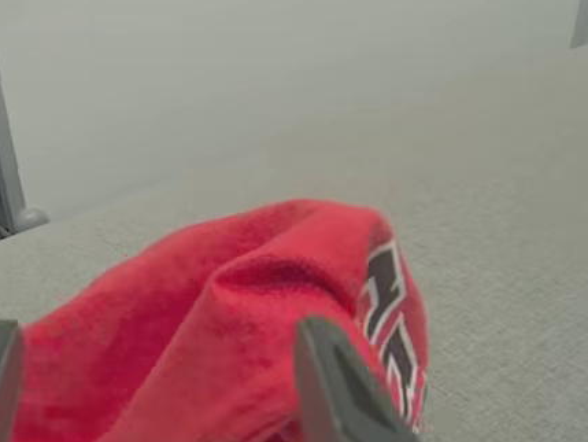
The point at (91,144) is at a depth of 76 centimetres.
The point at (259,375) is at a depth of 14 centimetres.
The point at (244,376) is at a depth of 14 centimetres.
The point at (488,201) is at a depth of 44 centimetres.
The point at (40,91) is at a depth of 69 centimetres.
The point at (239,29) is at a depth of 83 centimetres.
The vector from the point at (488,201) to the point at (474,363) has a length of 16 centimetres.
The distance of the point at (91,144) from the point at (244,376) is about 67 centimetres.
